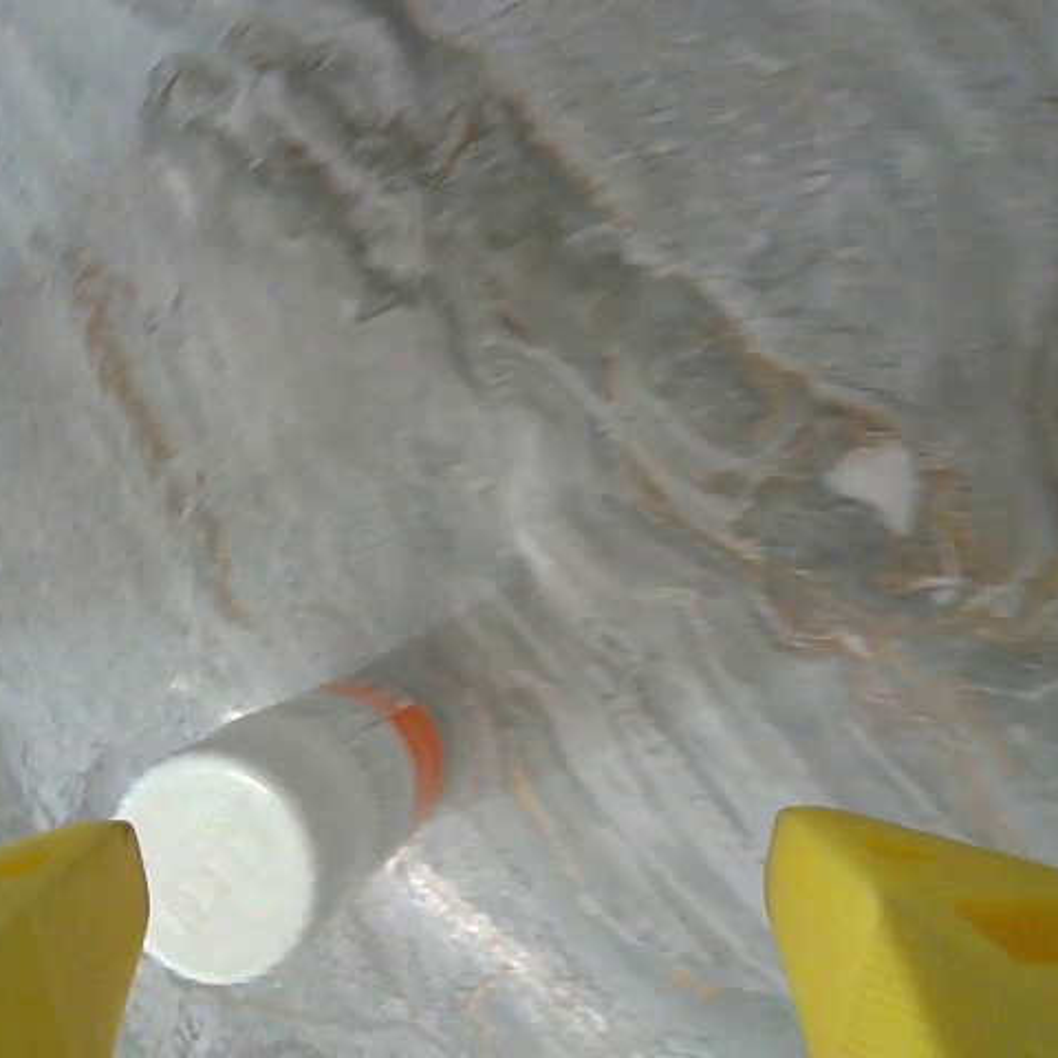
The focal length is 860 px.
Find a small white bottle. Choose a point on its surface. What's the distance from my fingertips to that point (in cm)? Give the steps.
Where the fingertips would meet: at (455, 855), depth ~ 9.3 cm
Small white bottle: at (263, 825), depth ~ 14.6 cm
Ahead = object depth - fingertip depth = 14.6 - 9.3 = 5.3 cm
Right of the fingertips ~ -3.2 cm
Down from the fingertips ~ 1.5 cm
Straight-line distance = sqrt(ahead**2 + right**2 + down**2) = sqrt(5.3**2 + (-3.2)**2 + 1.5**2) = 6.4 cm
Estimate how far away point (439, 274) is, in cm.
22.5
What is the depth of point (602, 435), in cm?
21.3
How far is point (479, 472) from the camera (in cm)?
22.1
